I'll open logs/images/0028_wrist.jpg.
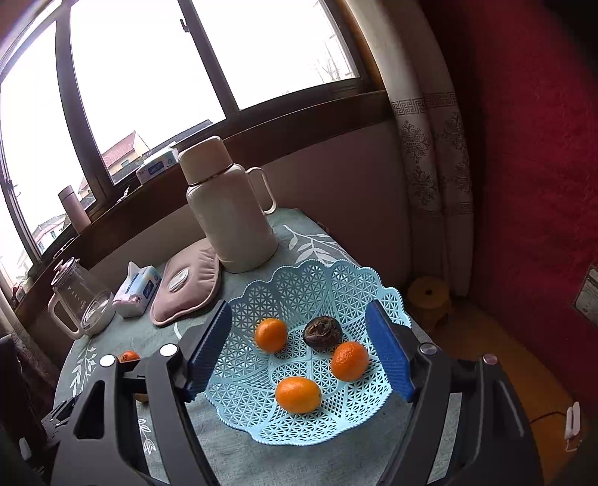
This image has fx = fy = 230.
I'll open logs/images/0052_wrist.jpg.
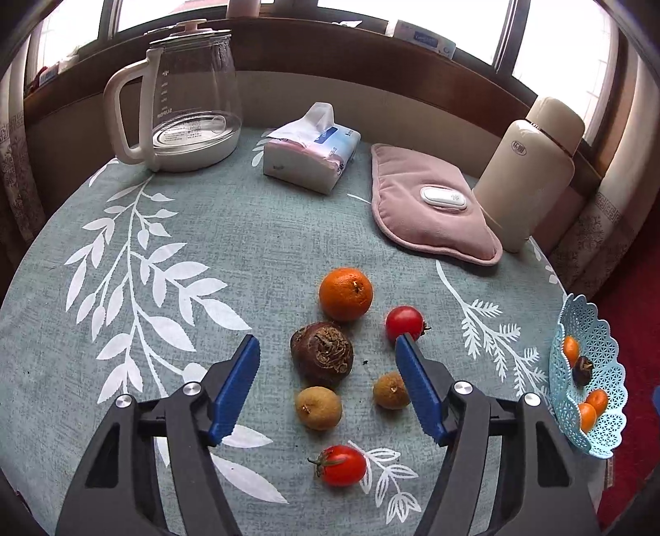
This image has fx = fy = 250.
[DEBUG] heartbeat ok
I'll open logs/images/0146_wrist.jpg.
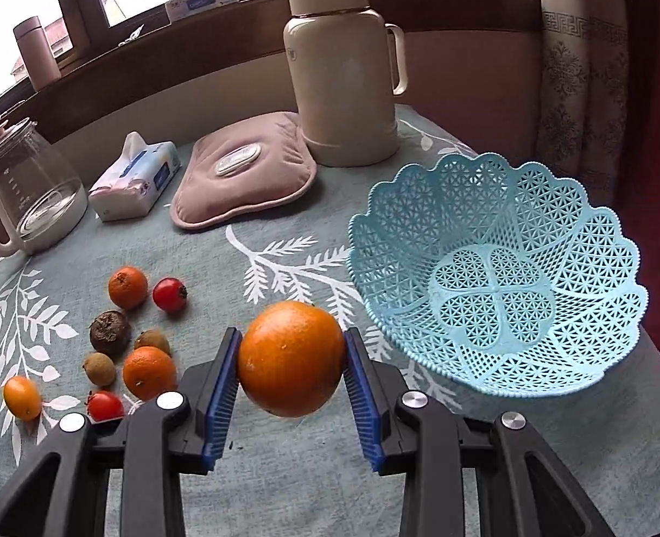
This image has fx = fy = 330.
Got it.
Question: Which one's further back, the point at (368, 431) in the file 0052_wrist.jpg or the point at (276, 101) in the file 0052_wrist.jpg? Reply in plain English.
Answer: The point at (276, 101) in the file 0052_wrist.jpg is the farther one.

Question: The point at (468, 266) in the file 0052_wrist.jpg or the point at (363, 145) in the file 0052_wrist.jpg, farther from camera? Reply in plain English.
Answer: The point at (363, 145) in the file 0052_wrist.jpg is more distant.

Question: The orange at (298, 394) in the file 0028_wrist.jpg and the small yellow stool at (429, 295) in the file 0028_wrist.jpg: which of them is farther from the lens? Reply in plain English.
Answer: The small yellow stool is the more distant one.

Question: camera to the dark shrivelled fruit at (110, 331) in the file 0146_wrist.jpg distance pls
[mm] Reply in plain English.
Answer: Close to 230 millimeters.

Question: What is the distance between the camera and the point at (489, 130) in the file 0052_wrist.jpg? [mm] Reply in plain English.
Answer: Roughly 421 millimeters.

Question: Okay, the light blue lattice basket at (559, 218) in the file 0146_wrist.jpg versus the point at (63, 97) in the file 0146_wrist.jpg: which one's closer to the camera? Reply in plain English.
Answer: the light blue lattice basket at (559, 218) in the file 0146_wrist.jpg

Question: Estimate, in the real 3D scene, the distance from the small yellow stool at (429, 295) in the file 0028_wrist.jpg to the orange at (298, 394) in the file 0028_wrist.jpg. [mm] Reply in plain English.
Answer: It's about 897 millimeters.

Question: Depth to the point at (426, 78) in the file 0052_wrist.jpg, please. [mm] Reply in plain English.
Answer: Roughly 354 millimeters from the viewpoint.

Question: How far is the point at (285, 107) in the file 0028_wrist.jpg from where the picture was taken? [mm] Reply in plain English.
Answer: About 671 millimeters from the camera.

